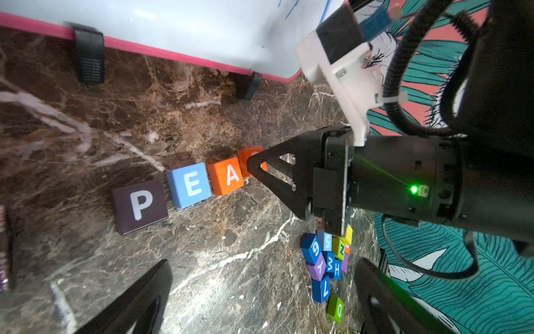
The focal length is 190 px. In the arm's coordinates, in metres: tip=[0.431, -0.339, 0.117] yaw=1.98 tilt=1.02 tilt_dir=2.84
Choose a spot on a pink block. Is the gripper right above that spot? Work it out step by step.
Pink block: at (318, 268)
Where the gripper would land: (181, 245)
Gap right in the image ≈ 0.212 m
Gap up in the image ≈ -0.055 m
Image right, in the arm's axes = (cos(yaw), sin(yaw)) = (cos(1.98), sin(1.98)) = (-0.398, 0.917)
Image up, in the arm's axes = (-sin(yaw), cos(yaw)) = (-0.917, -0.398)
Move = gap right * image right + gap up * image up = 0.212 * (-0.398, 0.917) + (-0.055) * (-0.917, -0.398) = (-0.034, 0.216) m
Goal = tip + move = (0.431, -0.339) + (-0.034, 0.216) = (0.397, -0.123) m
Length of the move = sqrt((-0.034)^2 + 0.216^2) = 0.219 m
Lined up (within 0.02 m)? 0.219 >= 0.02, so no
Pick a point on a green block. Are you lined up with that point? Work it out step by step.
Green block: at (336, 306)
Where the gripper would land: (181, 245)
Gap right in the image ≈ 0.273 m
Gap up in the image ≈ -0.123 m
Image right, in the arm's axes = (cos(yaw), sin(yaw)) = (cos(1.98), sin(1.98)) = (-0.398, 0.917)
Image up, in the arm's axes = (-sin(yaw), cos(yaw)) = (-0.917, -0.398)
Move = gap right * image right + gap up * image up = 0.273 * (-0.398, 0.917) + (-0.123) * (-0.917, -0.398) = (0.004, 0.299) m
Goal = tip + move = (0.431, -0.339) + (0.004, 0.299) = (0.435, -0.040) m
Length of the move = sqrt(0.004^2 + 0.299^2) = 0.299 m
Lined up (within 0.02 m)? 0.299 >= 0.02, so no
